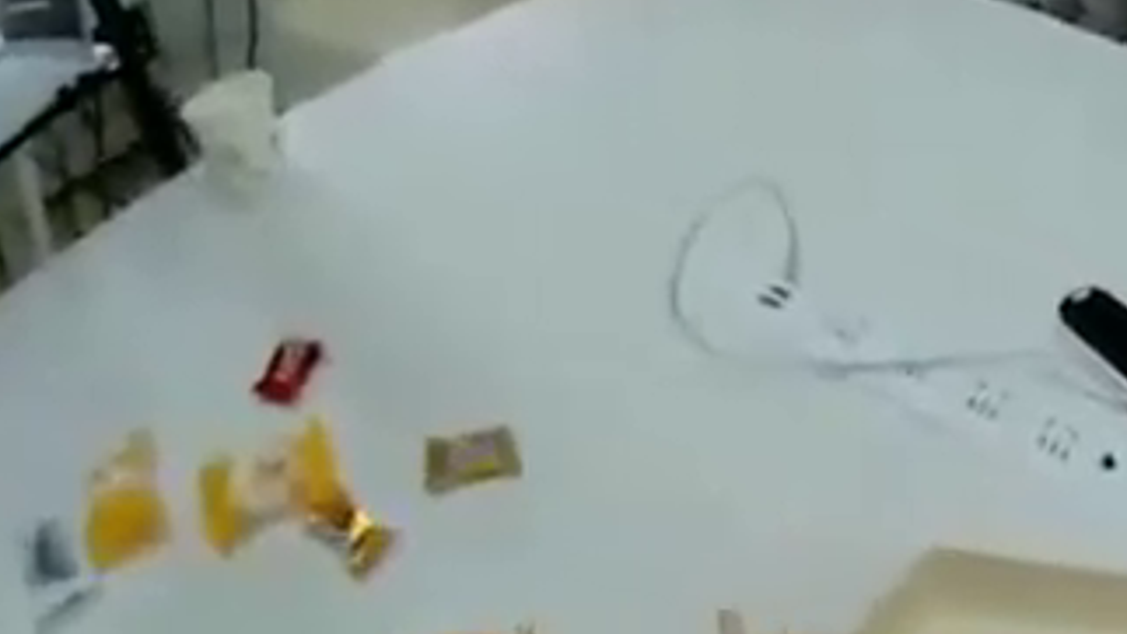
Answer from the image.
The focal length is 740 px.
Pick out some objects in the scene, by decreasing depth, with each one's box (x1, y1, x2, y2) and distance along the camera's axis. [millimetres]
1. white paper cup: [182, 70, 280, 200]; 476 mm
2. yellow snack packet: [200, 448, 294, 557]; 319 mm
3. yellow snack packet: [290, 420, 396, 578]; 317 mm
4. yellow snack packet: [84, 431, 168, 571]; 295 mm

